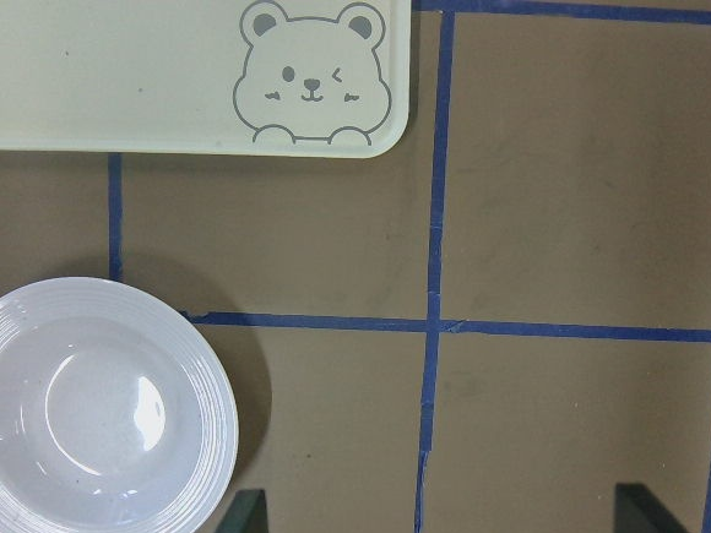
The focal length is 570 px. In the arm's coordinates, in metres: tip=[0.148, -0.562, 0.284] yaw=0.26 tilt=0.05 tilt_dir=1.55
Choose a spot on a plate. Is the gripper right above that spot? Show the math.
Plate: at (118, 411)
Spot straight below the gripper: (406, 345)
Offset right in the image ≈ -0.227 m
Offset up in the image ≈ -0.044 m
Image right, in the arm's axes = (cos(yaw), sin(yaw)) = (cos(0.26), sin(0.26)) = (0.966, 0.257)
Image up, in the arm's axes = (-sin(yaw), cos(yaw)) = (-0.257, 0.966)
Move = offset right · image right + offset up · image up = -0.227 · (0.966, 0.257) + (-0.044) · (-0.257, 0.966) = (-0.208, -0.101) m
Target = tip + move = (0.148, -0.562) + (-0.208, -0.101) = (-0.060, -0.663) m
Distance to move = √((-0.208)² + (-0.101)²) = 0.231 m
Lined up (within 0.02 m)? 0.231 ≥ 0.02, so no
